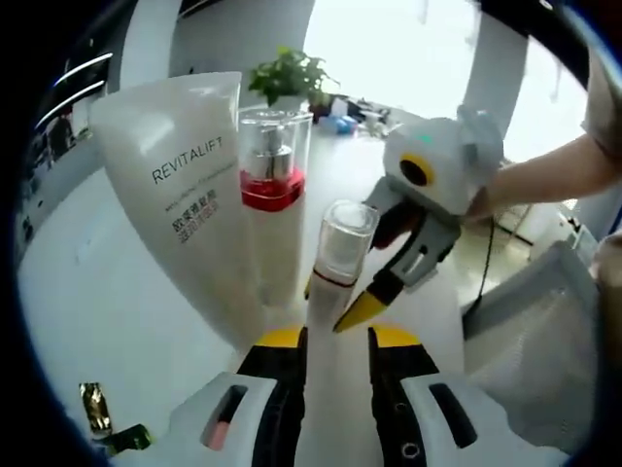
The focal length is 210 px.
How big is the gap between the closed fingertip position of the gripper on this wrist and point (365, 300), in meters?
0.041

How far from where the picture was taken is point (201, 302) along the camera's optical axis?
0.074 m

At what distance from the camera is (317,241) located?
26.5 cm

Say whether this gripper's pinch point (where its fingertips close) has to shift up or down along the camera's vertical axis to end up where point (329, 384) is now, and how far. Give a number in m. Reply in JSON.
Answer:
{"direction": "down", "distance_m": 0.070}

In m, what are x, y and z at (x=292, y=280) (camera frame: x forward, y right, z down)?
(0.155, -0.030, 0.032)

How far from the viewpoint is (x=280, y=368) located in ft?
0.231

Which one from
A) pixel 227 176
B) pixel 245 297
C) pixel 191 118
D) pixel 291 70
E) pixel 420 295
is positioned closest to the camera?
pixel 191 118

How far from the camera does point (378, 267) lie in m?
0.246

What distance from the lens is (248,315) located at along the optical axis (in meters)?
0.114

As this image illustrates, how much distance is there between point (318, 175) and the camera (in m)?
0.406

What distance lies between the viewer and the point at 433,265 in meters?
0.141

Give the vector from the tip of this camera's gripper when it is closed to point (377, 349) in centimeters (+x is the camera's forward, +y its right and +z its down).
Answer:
(-4.3, 2.4, -0.1)

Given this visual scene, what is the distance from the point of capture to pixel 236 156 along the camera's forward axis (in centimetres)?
7.3

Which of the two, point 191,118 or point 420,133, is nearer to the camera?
point 191,118

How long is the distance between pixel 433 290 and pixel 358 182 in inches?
10.48

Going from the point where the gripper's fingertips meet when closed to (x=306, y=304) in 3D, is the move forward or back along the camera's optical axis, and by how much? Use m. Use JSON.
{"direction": "forward", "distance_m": 0.071}

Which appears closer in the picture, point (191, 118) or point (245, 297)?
point (191, 118)

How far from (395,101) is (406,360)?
2.218 meters

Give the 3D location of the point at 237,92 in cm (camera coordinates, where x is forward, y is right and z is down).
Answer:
(6.0, -3.7, -5.8)

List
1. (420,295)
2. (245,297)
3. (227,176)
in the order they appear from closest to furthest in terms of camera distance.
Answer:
1. (227,176)
2. (245,297)
3. (420,295)

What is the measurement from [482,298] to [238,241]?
26.3 cm

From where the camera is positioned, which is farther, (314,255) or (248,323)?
(314,255)

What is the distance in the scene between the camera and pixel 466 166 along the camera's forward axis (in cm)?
10.2

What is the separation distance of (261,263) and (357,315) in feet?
0.270

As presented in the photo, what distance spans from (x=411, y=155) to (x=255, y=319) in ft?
0.489

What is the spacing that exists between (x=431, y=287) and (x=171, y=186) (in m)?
0.266

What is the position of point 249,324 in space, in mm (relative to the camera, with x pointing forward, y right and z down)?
(118, -53, 55)
